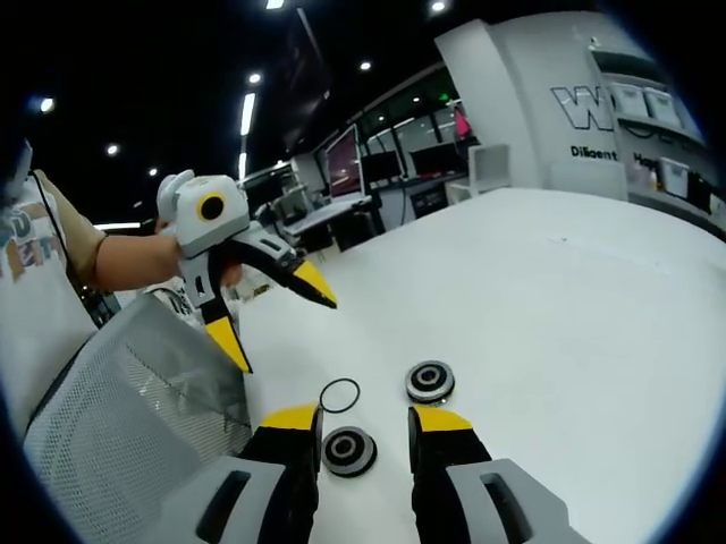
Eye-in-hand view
**Question:** Under 4 inches from the camera, the point at (205, 243)?
[A] Yes [B] No
**Answer:** B

**Question:** Please compare the point at (471, 169) and the point at (442, 418) and say which is nearer to the camera.
[A] the point at (442, 418) [B] the point at (471, 169)
**Answer:** A

**Question:** Let me know the depth of the point at (497, 142).
[A] 15.3 inches [B] 7.3 inches [C] 32.2 inches [D] 67.4 inches
**Answer:** D

**Question:** Now determine: the point at (360, 173) or the point at (184, 221), which is farther from the camera?
[A] the point at (360, 173) [B] the point at (184, 221)
**Answer:** A

**Question:** Please verify whether the lens is less than 11 inches from the point at (212, 179).
[A] Yes [B] No
**Answer:** A

**Question:** Straight-line distance, the point at (205, 243) to the point at (360, 173)?
[A] 4.8 inches [B] 21.9 inches [C] 13.2 inches [D] 7.9 inches
**Answer:** B

**Question:** I want to know how far the point at (212, 179) is from the point at (184, 221).
[A] 0.9 inches [B] 1.8 inches
**Answer:** B

